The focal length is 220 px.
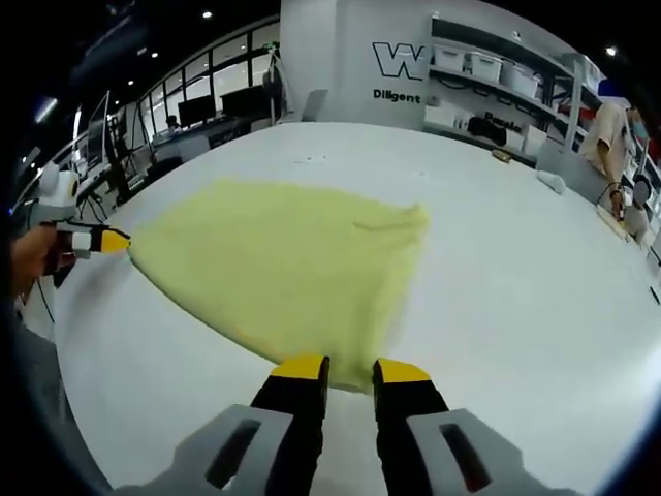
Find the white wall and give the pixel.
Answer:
(341, 52)

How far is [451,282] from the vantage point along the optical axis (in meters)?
0.175

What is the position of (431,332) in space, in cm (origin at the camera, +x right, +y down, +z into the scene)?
(6.3, 5.2, 14.1)

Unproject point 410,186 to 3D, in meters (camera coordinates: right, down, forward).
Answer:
(0.107, -0.115, 0.320)

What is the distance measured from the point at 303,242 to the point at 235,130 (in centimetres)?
231.3

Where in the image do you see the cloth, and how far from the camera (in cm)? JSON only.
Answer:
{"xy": [284, 264], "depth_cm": 18.4}

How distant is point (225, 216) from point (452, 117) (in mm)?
1968

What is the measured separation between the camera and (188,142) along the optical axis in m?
1.567

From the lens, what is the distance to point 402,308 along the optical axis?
0.515 feet

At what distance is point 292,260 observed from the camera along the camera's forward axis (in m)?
0.187

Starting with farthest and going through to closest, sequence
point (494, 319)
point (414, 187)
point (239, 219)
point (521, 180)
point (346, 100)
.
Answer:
1. point (346, 100)
2. point (521, 180)
3. point (414, 187)
4. point (239, 219)
5. point (494, 319)

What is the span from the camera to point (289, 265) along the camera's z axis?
18.3 centimetres

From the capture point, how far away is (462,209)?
27.4 cm

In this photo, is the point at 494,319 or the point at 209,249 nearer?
the point at 494,319

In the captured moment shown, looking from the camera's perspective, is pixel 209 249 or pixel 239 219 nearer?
pixel 209 249

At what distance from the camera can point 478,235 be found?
22.9 centimetres

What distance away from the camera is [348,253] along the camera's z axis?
0.191 meters

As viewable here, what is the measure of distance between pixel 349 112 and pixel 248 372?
8.902 feet

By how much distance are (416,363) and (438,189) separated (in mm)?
286
